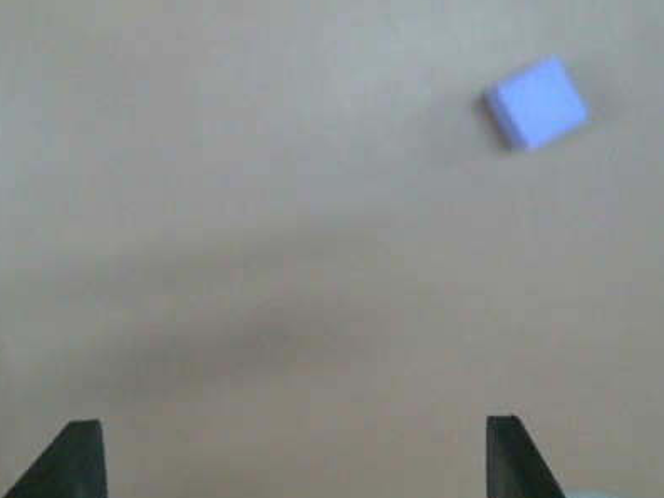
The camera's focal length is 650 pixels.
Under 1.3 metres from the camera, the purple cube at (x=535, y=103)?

yes

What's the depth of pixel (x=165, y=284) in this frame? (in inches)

25.8 inches

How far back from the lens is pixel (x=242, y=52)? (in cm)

61.0 centimetres

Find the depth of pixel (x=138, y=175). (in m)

0.635 metres

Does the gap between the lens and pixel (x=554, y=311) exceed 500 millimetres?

yes

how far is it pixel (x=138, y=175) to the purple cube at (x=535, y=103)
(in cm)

38.0 centimetres

